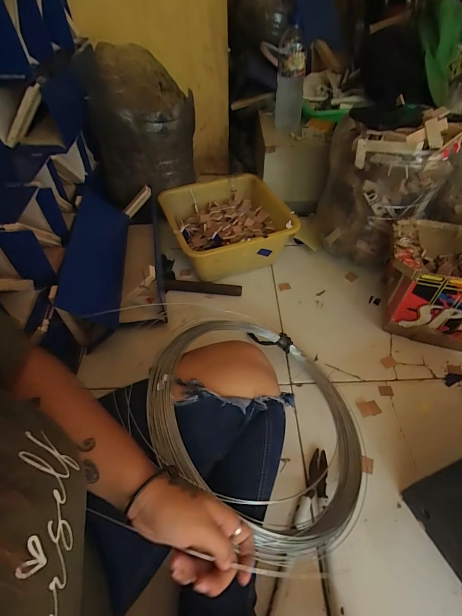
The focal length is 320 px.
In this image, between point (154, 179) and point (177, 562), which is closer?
point (177, 562)

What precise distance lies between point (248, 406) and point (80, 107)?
0.764 meters

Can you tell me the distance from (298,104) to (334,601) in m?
0.967

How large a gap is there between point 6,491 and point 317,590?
0.422 m

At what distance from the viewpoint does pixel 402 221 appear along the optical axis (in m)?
0.611

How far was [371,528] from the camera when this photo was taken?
44.9cm

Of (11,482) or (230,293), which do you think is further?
(230,293)

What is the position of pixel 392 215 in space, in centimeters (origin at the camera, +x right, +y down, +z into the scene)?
(33.7, -19.3, 67.2)

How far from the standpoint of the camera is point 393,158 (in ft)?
1.997

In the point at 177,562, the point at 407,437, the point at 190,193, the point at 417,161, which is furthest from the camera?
the point at 190,193

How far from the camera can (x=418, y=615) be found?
0.394 metres

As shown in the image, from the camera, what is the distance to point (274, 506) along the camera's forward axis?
18.02 inches

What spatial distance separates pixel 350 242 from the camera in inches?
29.89

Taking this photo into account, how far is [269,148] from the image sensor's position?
0.790 metres

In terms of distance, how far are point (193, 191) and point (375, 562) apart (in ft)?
2.649

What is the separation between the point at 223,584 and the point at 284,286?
0.570m

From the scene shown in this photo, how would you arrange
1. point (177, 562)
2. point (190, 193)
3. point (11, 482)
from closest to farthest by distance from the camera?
point (11, 482) < point (177, 562) < point (190, 193)

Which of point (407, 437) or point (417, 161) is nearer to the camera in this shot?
point (407, 437)

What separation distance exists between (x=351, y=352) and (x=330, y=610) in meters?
0.391

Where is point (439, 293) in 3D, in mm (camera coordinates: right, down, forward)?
(356, -25, 550)

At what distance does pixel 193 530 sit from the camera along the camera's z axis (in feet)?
0.905

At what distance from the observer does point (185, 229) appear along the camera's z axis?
0.767m

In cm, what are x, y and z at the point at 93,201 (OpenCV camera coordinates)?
(-30.3, -23.5, 70.8)
